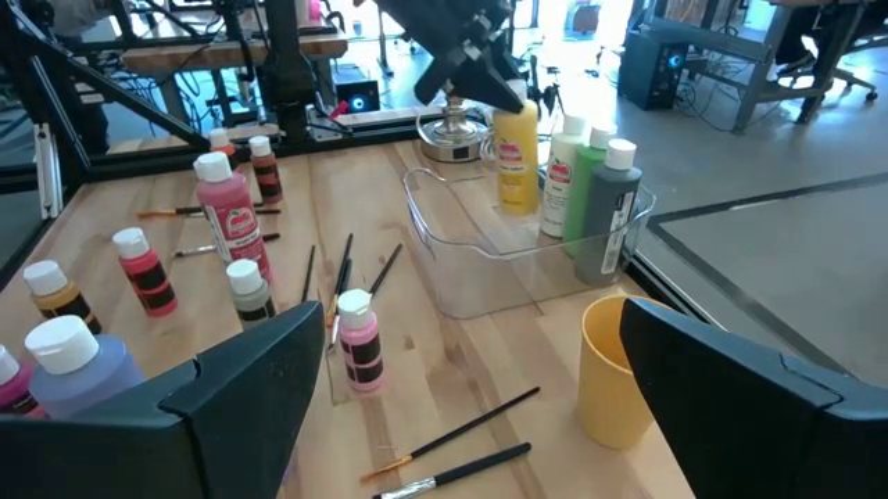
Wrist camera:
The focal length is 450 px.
Making a two-panel strip of the green paint bottle seen at [593, 153] and the white cap seen at [60, 341] arranged as they are in the photo, which panel goes on the left, the green paint bottle seen at [593, 153] or the white cap seen at [60, 341]?
Answer:
the white cap
Which arrow key, right or left, moves a cursor on this image from the white cap seen at [60, 341] toward the green paint bottle seen at [593, 153]?
Answer:
right
If a ripple spread out evenly in all directions from the camera, which object would it pass second, the white cap seen at [60, 341] or the yellow paint bottle seen at [514, 125]?
Answer:
the yellow paint bottle
Turn the image a quarter turn counterclockwise. Which of the white cap seen at [60, 341] or the yellow paint bottle seen at [514, 125] would then be further right?
Answer:
the white cap
